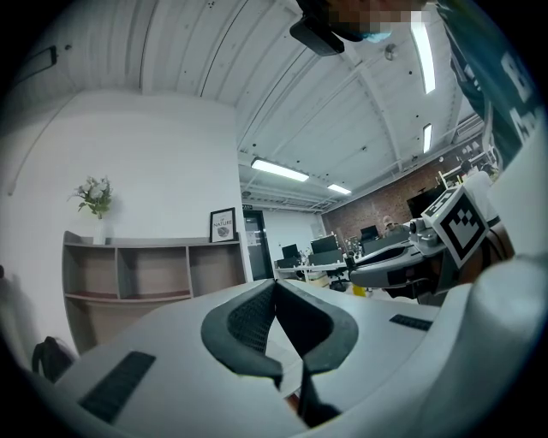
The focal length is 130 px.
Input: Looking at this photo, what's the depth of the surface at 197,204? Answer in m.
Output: 0.719m
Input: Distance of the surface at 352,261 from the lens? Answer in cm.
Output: 17.5cm
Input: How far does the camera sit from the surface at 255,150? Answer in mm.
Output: 2173mm
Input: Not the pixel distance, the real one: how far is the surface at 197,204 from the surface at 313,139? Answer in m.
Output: 2.323m
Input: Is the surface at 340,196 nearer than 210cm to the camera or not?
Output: no
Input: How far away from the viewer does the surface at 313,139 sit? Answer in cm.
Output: 214.4cm
